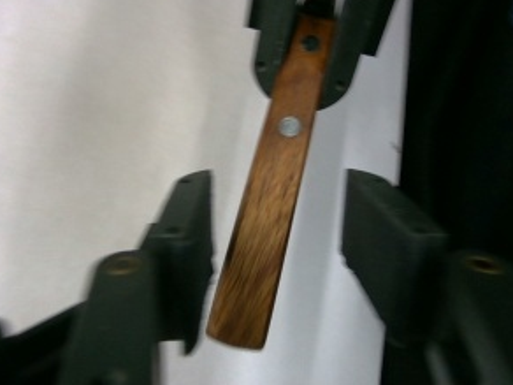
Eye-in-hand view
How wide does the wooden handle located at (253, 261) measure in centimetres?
I'd say 1.4 cm.
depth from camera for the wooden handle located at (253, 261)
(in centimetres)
It's 10.1 cm away.
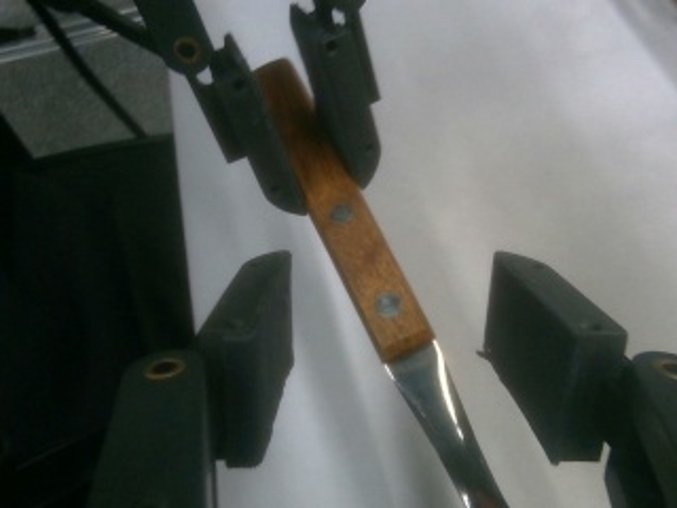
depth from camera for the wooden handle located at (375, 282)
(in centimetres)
It's 10.7 cm away.
